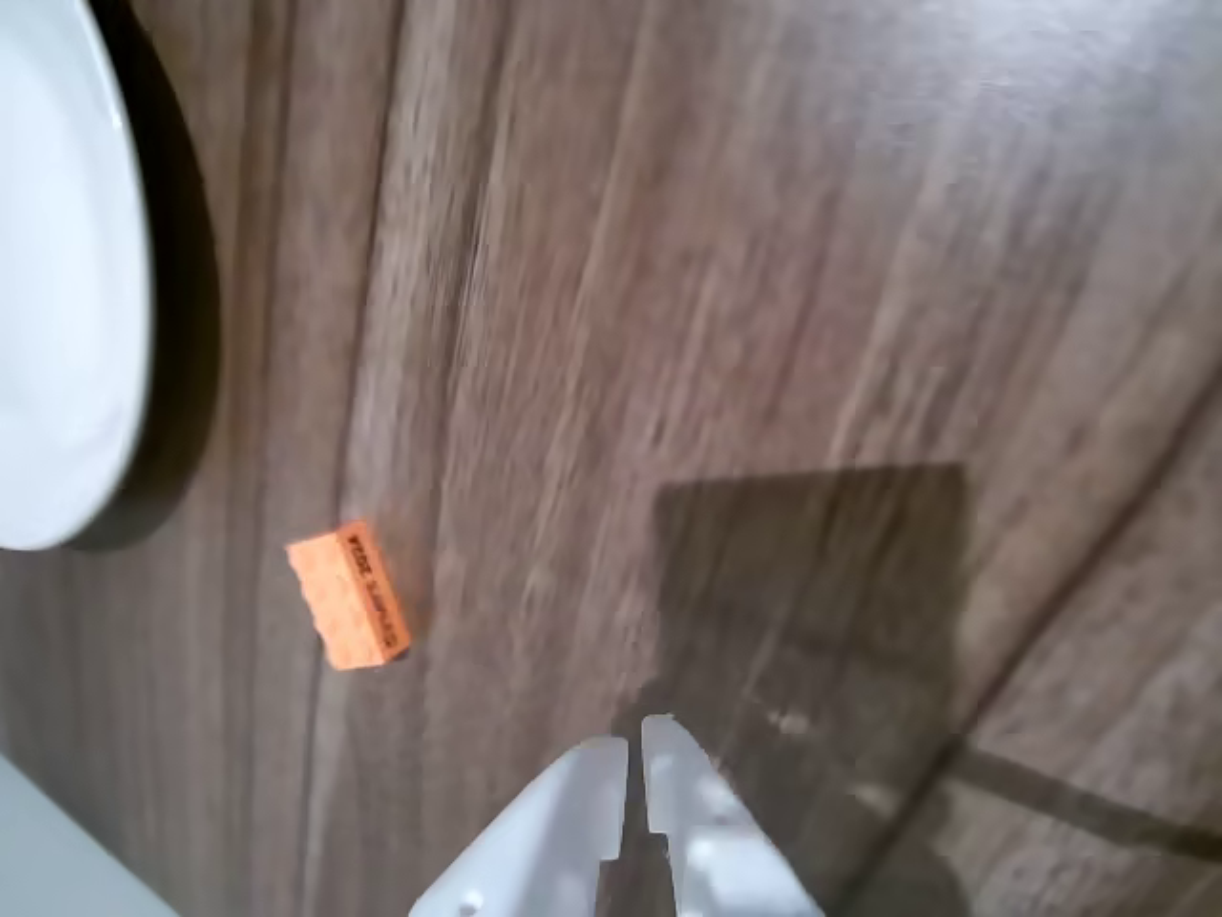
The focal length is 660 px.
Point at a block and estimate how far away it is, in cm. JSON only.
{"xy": [348, 595], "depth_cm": 16.4}
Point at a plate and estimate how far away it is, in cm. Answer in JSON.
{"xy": [58, 287], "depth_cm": 19.7}
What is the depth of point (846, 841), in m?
0.129
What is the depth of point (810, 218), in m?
0.107
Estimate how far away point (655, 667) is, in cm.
14.0
